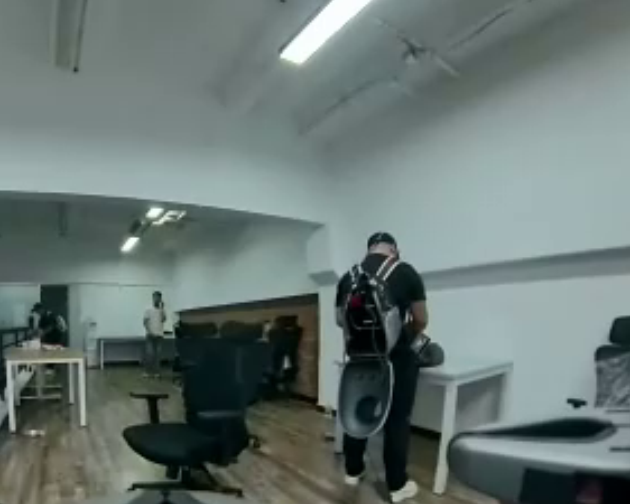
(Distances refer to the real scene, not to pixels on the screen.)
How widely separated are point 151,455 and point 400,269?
1691 millimetres

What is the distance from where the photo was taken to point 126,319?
4906 mm

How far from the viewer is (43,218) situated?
13.497ft

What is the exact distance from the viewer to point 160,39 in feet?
8.700

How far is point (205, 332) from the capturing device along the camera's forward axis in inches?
121.34

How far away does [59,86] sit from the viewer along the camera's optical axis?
2.443 meters

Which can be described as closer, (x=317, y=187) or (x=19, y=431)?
(x=19, y=431)

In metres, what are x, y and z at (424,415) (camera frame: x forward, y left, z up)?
(3.278, -1.160, -1.505)

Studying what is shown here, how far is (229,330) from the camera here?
6.927 ft

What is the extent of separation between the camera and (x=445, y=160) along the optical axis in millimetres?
3293

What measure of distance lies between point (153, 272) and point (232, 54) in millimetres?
3714

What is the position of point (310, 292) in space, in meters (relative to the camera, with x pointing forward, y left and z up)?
(4.552, 0.046, -0.514)

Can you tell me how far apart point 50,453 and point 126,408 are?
1688 mm

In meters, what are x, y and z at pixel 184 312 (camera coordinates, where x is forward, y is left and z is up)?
(5.562, 2.194, -1.026)

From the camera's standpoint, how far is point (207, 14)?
2.551 metres

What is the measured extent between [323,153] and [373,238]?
2.251 m

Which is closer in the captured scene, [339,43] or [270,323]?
[339,43]

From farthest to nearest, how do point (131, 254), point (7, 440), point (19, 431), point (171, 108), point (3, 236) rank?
point (131, 254) → point (3, 236) → point (171, 108) → point (19, 431) → point (7, 440)

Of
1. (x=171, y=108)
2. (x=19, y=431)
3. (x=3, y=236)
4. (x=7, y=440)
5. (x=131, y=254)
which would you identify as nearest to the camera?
(x=7, y=440)

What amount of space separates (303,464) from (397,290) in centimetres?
144.3

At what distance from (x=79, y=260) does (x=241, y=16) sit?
13.491 feet

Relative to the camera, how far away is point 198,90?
339.3 cm

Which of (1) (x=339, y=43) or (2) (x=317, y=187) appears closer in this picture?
(1) (x=339, y=43)
